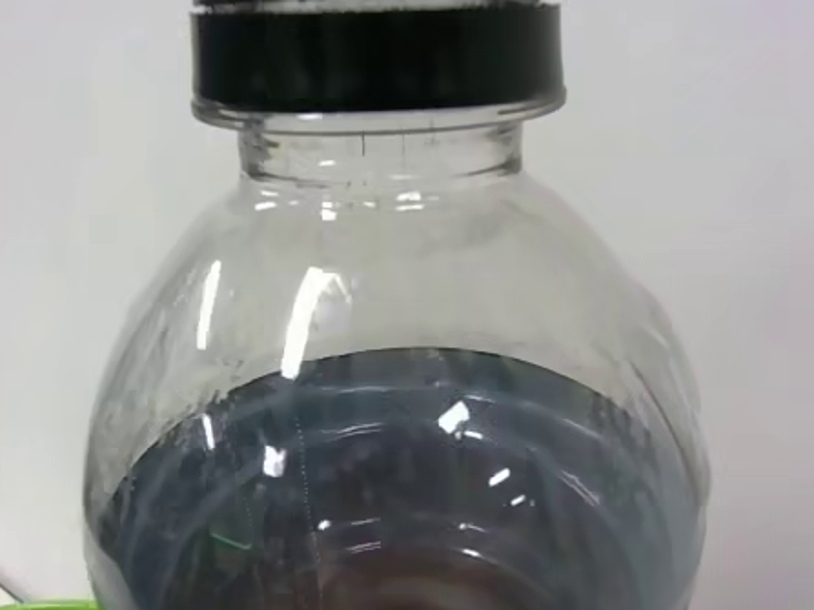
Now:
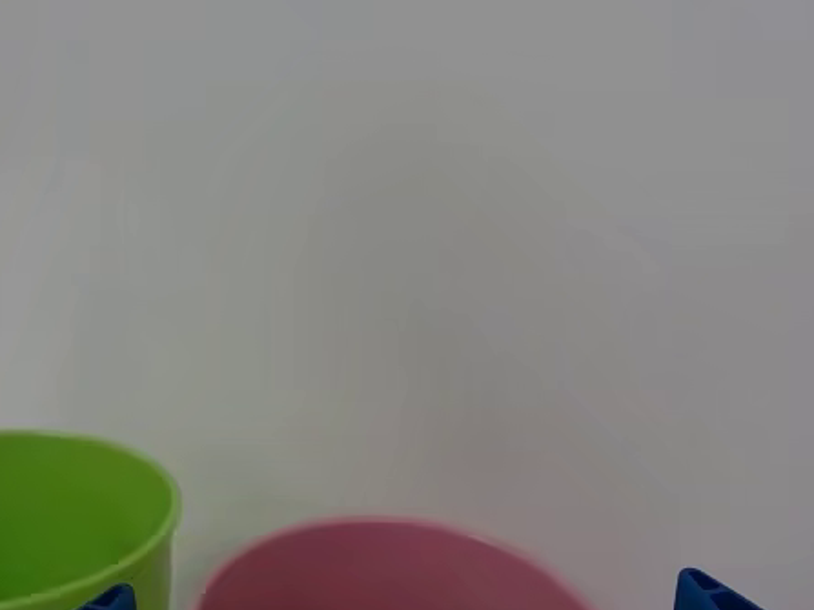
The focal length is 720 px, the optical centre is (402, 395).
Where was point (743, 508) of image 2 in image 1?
out of view
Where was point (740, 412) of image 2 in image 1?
out of view
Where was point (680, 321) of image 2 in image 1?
out of view
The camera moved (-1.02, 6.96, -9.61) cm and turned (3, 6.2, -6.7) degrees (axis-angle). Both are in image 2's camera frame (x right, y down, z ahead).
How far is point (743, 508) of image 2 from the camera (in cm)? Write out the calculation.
Match in image 1: out of view, so can't triangulate
Depth ~ 28.0 cm
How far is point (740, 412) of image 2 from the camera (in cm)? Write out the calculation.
Match in image 1: out of view, so can't triangulate
Depth ~ 27.4 cm
